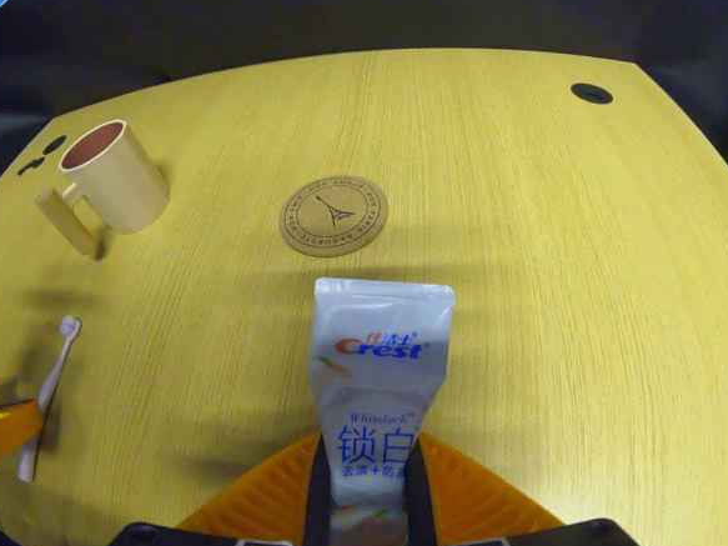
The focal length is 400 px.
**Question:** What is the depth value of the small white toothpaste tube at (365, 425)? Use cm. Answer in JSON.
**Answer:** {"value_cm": 11.8}

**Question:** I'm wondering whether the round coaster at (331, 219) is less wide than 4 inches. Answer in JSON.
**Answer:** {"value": true}

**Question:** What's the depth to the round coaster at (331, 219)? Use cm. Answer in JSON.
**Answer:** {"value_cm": 31.7}

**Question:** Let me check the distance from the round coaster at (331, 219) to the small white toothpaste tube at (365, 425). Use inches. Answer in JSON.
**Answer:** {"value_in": 8.8}

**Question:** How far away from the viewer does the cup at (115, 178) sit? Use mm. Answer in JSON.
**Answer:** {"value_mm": 296}

